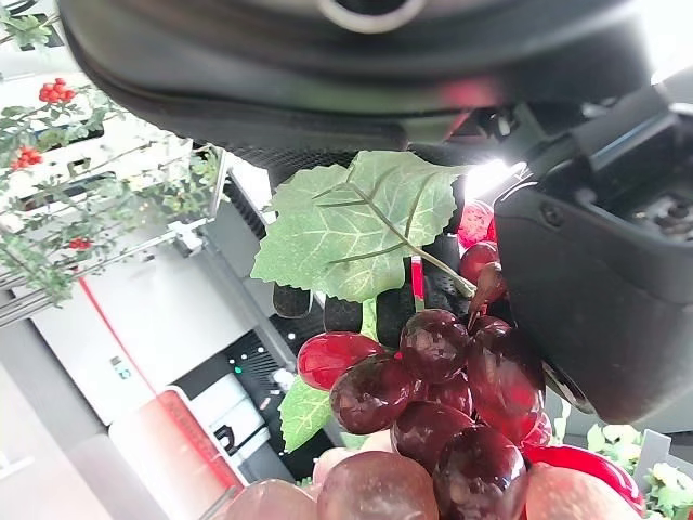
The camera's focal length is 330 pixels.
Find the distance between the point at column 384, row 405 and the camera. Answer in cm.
9.6cm
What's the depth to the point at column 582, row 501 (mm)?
82mm
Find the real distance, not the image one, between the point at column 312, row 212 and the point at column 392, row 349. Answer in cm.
5.3cm
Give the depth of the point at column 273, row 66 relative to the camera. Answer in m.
0.047m
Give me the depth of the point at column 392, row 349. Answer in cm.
10.9cm
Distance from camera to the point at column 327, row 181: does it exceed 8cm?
yep
